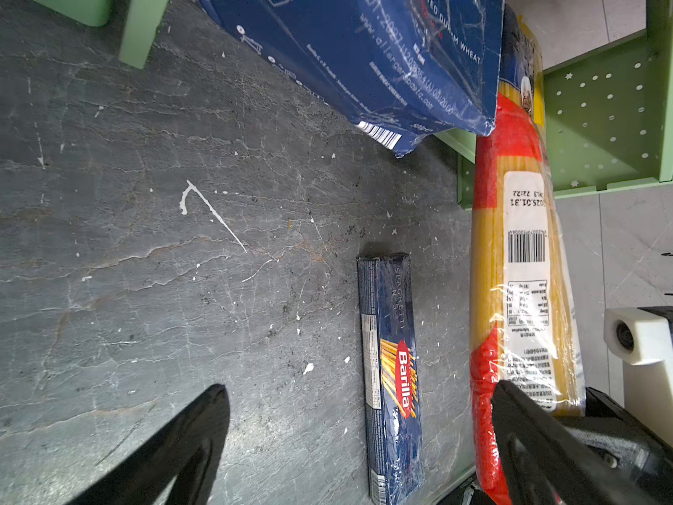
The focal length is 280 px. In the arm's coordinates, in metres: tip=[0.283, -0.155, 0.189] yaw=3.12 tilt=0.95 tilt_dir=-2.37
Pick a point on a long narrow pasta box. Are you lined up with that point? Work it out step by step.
Long narrow pasta box: at (383, 274)
Where the gripper would land if lowered straight down: (198, 336)
Gap right in the picture ≈ 0.178 m
Gap up in the picture ≈ 0.048 m
Picture right, in the arm's axes = (cos(yaw), sin(yaw)) = (cos(3.12), sin(3.12)) = (-1.000, 0.022)
Picture up, in the arm's axes = (-sin(yaw), cos(yaw)) = (-0.022, -1.000)
Move = gap right × picture right + gap up × picture up = 0.178 × (-1.000, 0.022) + 0.048 × (-0.022, -1.000) = (-0.179, -0.044) m
Target = tip + move = (0.283, -0.155) + (-0.179, -0.044) = (0.104, -0.199) m
Length of the move = √((-0.179)² + (-0.044)²) = 0.184 m
Lined up (within 0.02 m)? 0.184 ≥ 0.02, so no
